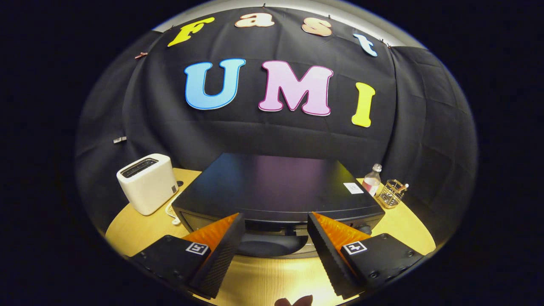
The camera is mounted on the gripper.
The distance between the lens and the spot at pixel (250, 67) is 53.3 centimeters.
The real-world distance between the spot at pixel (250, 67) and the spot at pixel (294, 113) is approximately 35.3 centimeters.
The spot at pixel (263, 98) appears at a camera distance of 60.5 centimeters.
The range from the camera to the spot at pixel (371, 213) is 15.5 centimeters.
